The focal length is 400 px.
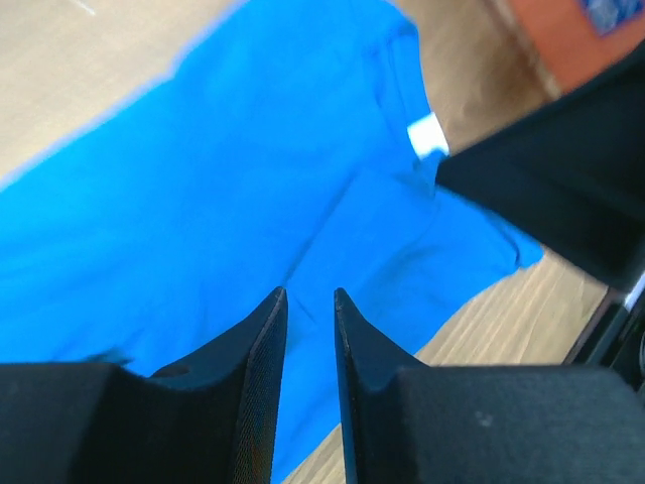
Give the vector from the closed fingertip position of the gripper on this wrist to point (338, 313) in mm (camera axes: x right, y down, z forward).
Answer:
(10, 0, -35)

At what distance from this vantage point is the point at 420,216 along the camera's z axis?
23.2cm

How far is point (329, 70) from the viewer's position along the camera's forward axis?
23.3 centimetres

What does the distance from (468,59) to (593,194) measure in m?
0.20

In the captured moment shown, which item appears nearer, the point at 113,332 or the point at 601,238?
the point at 601,238

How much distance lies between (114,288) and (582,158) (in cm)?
19.9

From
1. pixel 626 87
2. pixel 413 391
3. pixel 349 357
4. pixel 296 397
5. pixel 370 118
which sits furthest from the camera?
pixel 370 118

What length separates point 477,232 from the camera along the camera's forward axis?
0.843 ft

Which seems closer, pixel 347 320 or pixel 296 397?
pixel 347 320

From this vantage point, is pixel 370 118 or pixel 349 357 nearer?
pixel 349 357

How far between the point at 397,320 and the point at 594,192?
5.48 inches

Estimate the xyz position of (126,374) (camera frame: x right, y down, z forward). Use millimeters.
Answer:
(-20, 13, 39)

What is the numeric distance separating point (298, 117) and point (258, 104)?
0.078 feet

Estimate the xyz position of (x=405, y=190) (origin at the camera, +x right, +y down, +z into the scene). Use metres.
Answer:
(0.047, -0.033, 0.231)

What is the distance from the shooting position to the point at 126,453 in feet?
0.12

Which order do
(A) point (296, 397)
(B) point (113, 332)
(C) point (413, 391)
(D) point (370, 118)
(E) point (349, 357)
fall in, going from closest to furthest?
(C) point (413, 391), (E) point (349, 357), (B) point (113, 332), (A) point (296, 397), (D) point (370, 118)

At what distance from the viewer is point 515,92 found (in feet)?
0.97

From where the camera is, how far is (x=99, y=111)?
0.20 meters

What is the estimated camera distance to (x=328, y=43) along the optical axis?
231mm

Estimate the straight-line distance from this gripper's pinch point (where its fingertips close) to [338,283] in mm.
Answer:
74

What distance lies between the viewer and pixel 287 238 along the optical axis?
220mm

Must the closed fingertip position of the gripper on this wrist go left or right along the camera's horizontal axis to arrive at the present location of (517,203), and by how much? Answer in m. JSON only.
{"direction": "right", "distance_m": 0.075}

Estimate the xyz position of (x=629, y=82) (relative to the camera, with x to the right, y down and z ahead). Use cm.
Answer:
(8.1, -4.4, 10.4)

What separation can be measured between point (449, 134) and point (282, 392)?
7.89 inches

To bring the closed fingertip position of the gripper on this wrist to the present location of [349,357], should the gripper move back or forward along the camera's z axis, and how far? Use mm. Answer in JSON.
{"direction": "back", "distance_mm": 67}

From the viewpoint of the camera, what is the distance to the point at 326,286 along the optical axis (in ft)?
0.72
